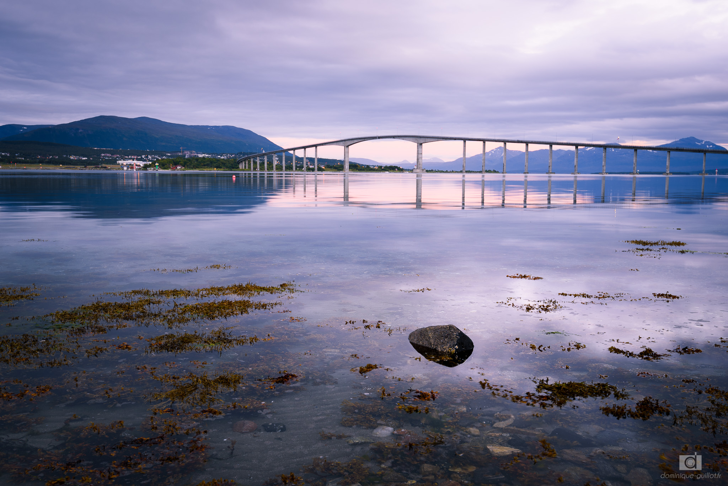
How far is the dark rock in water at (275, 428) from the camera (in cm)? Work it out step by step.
Edges: (262, 427), (285, 427)
True size ≈ 33.0 cm
Size in the image = 285 - 262 = 23 px
Focal length ≈ 490 px
Distance = focal length · true size / size in the image = 490 · 33.0 / 23 = 703.0 cm
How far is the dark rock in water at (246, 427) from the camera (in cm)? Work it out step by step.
Edges: (232, 427), (257, 425)
True size ≈ 35.2 cm
Size in the image = √((257 - 232)² + (427 - 425)²) = 25 px
Distance = focal length · true size / size in the image = 490 · 35.2 / 25 = 689.9 cm
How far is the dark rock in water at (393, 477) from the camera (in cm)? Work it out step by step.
Edges: (382, 478), (406, 478)
True size ≈ 29.9 cm
Size in the image = 406 - 382 = 24 px
Distance = focal length · true size / size in the image = 490 · 29.9 / 24 = 610.5 cm
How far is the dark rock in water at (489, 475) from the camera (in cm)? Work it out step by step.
Edges: (472, 477), (505, 477)
True size ≈ 39.2 cm
Size in the image = 505 - 472 = 33 px
Distance = focal length · true size / size in the image = 490 · 39.2 / 33 = 582.1 cm
